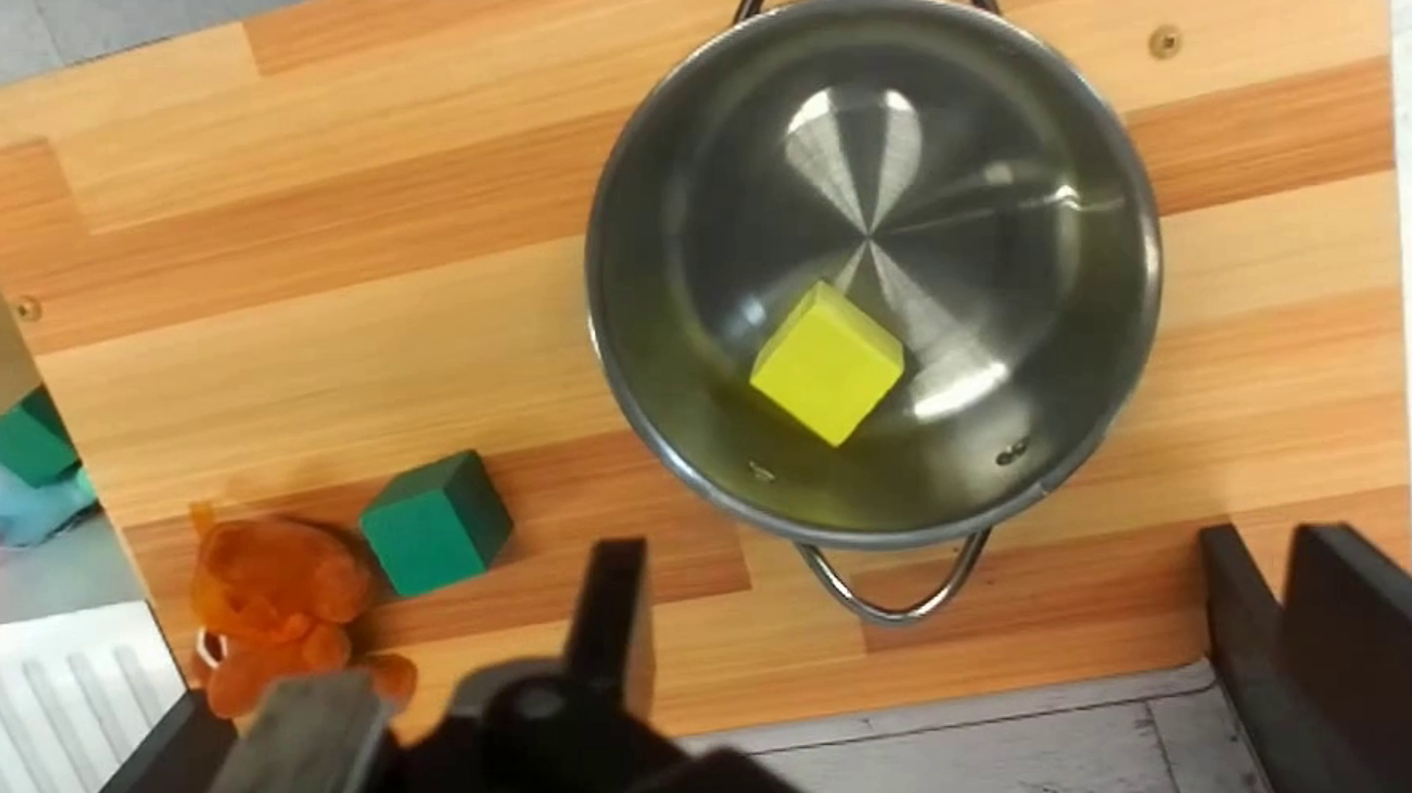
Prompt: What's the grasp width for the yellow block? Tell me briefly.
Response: It's about 0.032m across.

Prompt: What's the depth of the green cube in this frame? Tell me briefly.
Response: The camera is 0.329m from the green cube.

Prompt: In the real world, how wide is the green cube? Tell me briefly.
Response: 0.038m or so.

